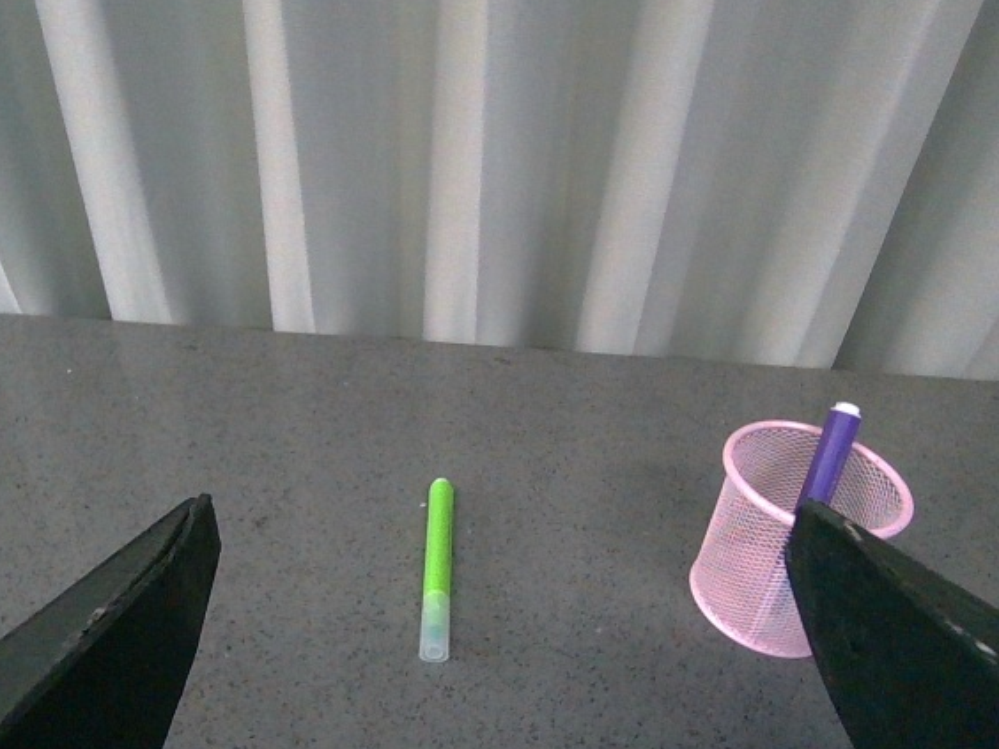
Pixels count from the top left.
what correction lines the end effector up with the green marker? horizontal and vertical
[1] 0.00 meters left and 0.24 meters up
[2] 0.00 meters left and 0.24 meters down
[2]
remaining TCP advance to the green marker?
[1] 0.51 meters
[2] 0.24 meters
[2]
